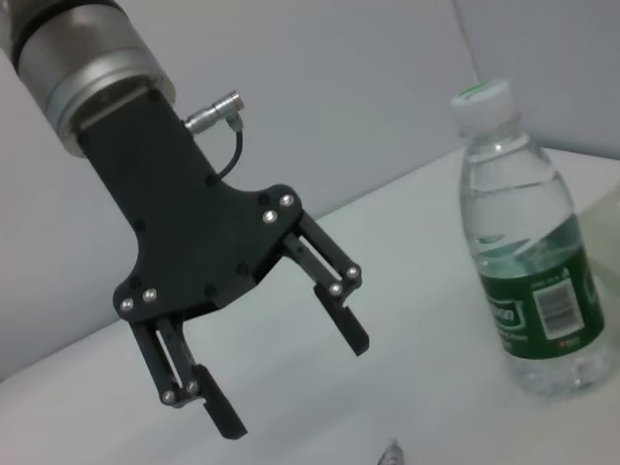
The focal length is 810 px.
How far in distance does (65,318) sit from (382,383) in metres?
0.426

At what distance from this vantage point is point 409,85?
0.917 m

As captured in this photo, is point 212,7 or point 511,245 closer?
point 511,245

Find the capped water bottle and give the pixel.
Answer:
(533,254)

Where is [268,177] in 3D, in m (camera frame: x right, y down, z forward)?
(-0.045, -0.060, 0.889)

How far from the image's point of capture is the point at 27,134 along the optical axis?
795 mm

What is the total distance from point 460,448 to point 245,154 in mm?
492

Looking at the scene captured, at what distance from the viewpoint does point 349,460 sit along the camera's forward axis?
1.584 feet

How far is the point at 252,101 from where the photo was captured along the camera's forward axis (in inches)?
33.95

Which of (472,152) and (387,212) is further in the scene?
(387,212)

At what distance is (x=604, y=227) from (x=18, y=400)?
1.790 feet

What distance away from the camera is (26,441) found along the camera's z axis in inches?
26.83

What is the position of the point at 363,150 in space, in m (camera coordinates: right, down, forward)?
(0.060, -0.093, 0.919)

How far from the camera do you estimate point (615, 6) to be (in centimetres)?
66.2

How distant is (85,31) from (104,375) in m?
0.439

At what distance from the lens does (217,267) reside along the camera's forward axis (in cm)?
36.1

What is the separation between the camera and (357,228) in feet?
2.769

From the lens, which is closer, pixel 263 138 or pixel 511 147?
pixel 511 147
